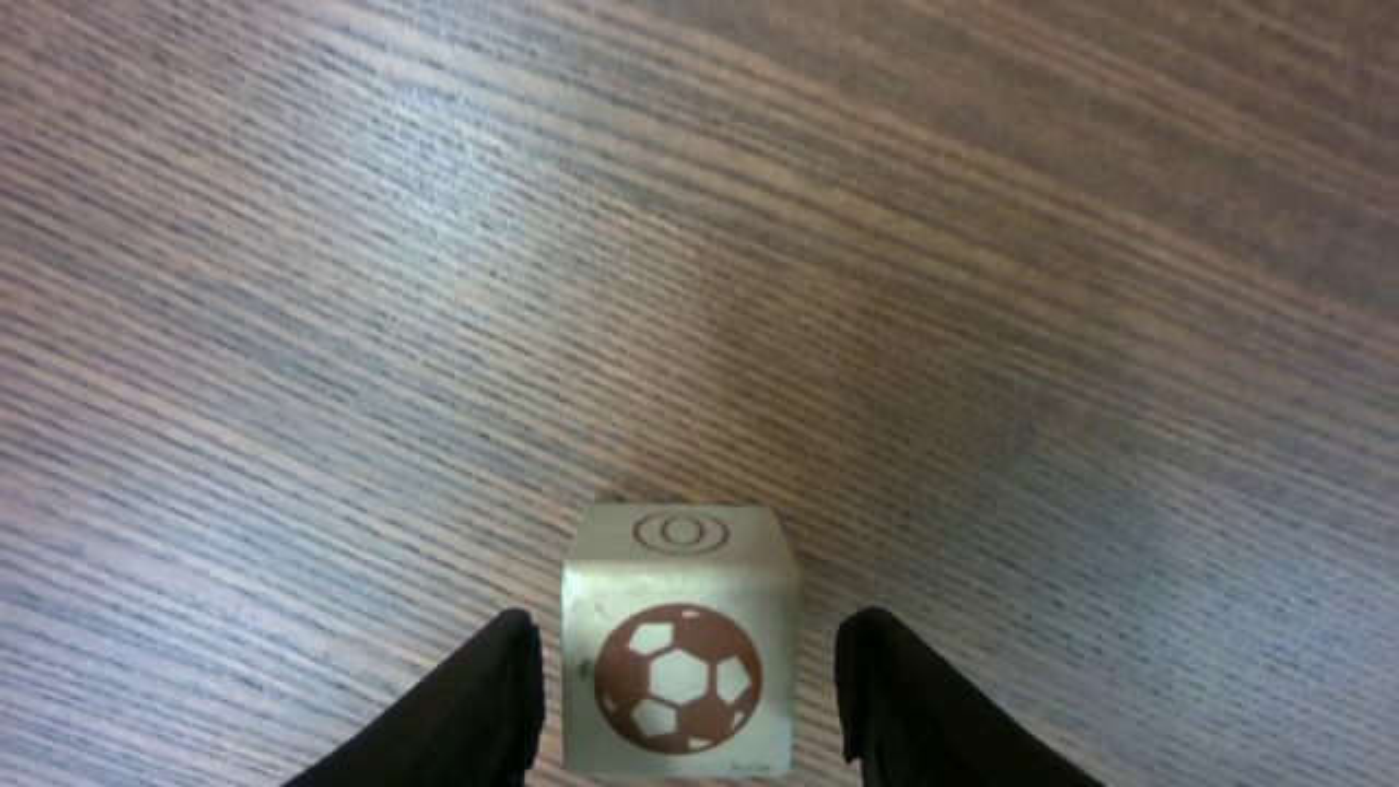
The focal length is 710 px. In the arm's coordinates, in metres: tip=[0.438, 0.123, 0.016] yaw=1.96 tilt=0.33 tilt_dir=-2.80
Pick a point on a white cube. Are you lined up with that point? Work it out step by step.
White cube: at (683, 578)
Going straight down, the gripper lands at: (693, 646)
Gap right in the picture ~ -0.001 m
Gap up in the picture ~ 0.017 m
Picture right, in the arm's axes = (cos(yaw), sin(yaw)) = (cos(1.96), sin(1.96)) = (-0.379, 0.925)
Picture up, in the arm's axes = (-sin(yaw), cos(yaw)) = (-0.925, -0.379)
Move = gap right * picture right + gap up * picture up = -0.001 * (-0.379, 0.925) + 0.017 * (-0.925, -0.379) = (-0.015, -0.007) m
New position = tip + move = (0.438, 0.123) + (-0.015, -0.007) = (0.423, 0.116) m
Length of the move = sqrt((-0.015)**2 + (-0.007)**2) = 0.017 m
Lined up (within 0.02 m)? 0.017 < 0.02, so yes
